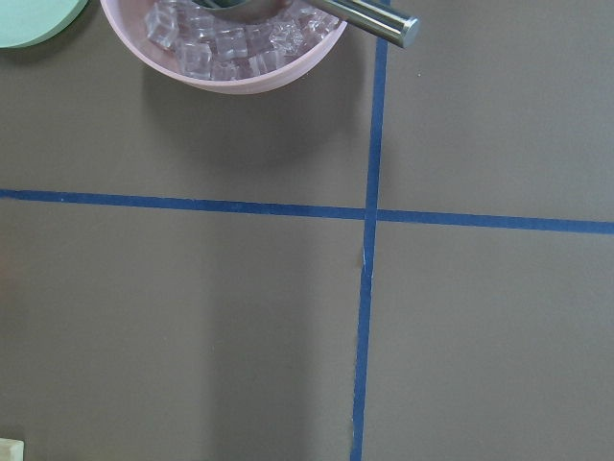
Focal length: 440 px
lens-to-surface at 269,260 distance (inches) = 15.7
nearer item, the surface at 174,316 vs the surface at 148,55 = surface at 148,55
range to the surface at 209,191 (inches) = 16.0
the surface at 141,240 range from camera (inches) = 16.2
